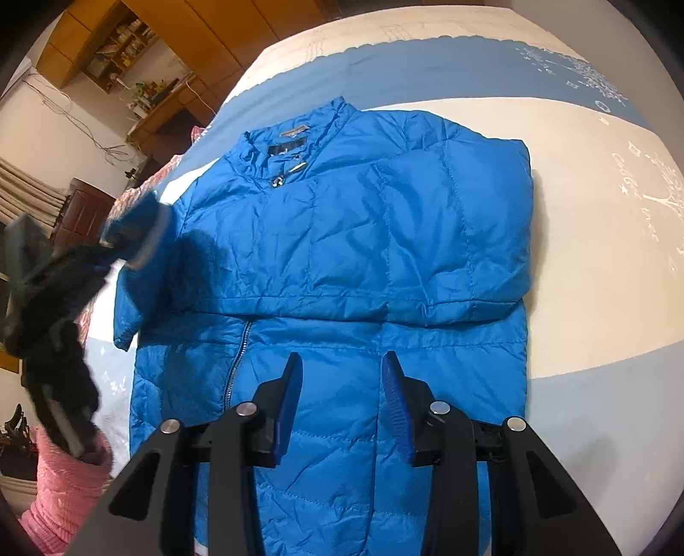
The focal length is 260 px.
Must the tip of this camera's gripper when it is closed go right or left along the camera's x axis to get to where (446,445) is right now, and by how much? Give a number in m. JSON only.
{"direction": "right", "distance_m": 0.028}

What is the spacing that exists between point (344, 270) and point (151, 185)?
1.812 meters

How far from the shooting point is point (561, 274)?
15.8 centimetres

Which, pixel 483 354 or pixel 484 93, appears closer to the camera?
pixel 483 354

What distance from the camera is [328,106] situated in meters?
0.299

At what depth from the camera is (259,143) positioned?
1.059ft

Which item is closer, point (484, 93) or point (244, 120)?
point (484, 93)

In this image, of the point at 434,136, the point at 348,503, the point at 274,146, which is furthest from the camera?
the point at 274,146

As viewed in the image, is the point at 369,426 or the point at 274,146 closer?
the point at 369,426

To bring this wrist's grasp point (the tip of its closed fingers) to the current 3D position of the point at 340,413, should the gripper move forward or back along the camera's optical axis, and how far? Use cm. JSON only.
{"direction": "forward", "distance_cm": 3.6}

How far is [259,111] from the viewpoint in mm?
398

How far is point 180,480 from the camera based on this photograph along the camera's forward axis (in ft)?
0.152

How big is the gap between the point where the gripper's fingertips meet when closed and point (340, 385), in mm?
53

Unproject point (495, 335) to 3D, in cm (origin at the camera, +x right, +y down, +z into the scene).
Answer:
(10.4, 3.0, 15.3)

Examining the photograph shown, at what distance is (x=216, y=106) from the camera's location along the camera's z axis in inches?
63.20

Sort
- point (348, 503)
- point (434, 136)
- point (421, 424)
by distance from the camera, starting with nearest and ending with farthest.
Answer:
1. point (421, 424)
2. point (348, 503)
3. point (434, 136)

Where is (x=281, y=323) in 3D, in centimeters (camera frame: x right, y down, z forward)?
(-4.9, 2.7, 21.1)

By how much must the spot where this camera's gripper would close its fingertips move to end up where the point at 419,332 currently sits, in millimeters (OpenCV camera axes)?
(52, -8, 44)

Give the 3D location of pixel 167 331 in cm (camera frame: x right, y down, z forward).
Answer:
(-21.5, 5.0, 27.0)

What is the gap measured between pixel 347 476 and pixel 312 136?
13.91 inches

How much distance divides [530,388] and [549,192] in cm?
17.8

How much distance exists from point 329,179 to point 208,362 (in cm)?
21.9

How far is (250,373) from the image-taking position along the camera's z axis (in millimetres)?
202

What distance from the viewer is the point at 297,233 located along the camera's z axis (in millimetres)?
235

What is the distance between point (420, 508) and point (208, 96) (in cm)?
248.8

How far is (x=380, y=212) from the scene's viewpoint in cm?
21.4

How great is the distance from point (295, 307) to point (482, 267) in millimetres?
145
